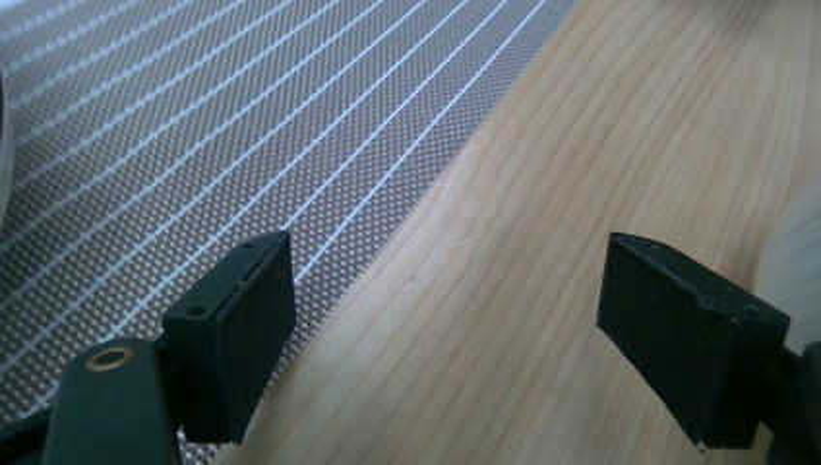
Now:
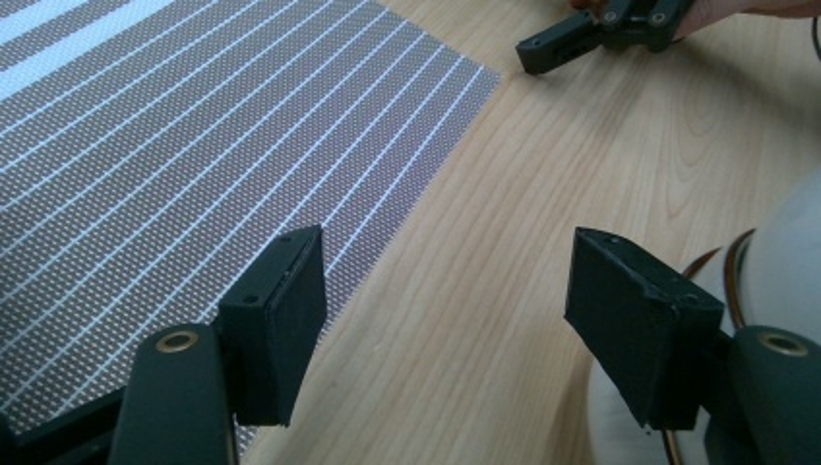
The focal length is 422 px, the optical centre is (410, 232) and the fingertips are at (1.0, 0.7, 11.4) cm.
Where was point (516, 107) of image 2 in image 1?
[621, 2]
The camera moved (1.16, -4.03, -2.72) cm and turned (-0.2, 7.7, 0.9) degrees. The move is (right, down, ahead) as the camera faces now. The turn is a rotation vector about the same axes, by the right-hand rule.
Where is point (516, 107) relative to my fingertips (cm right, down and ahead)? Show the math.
In image 1: (621, 2)
Lens distortion: small
Corrected for the turn = (621, 2) rotated by (0.2, -7.7, -0.9) degrees = (551, 10)
Shift in y = 10 - 107 = -97 px
Pixels from centre = 10 - 232 = -222 px
Depth = (focal length × move down - pixels from centre × move ahead) / shift = (422 × (-4.03) - (-222) × (-2.72)) / (-97) = (-1700.66 - 603.84) / (-97) = -2304.5 / (-97) = 23.8 cm
Right of the camera = (x - centre x) × depth / focal length = (516 - 410) × 23.8 / 422 = 6.0 cm
Down from the camera = (y - centre y) × depth / focal length = (107 - 232) × 23.8 / 422 = -7.0 cm
Offset = (right, down, depth) - fingertips = (6.0, -7.0, 23.8) - (1.0, 0.7, 11.4) = (5.0, -7.7, 12.4) cm
Between the fingers? no
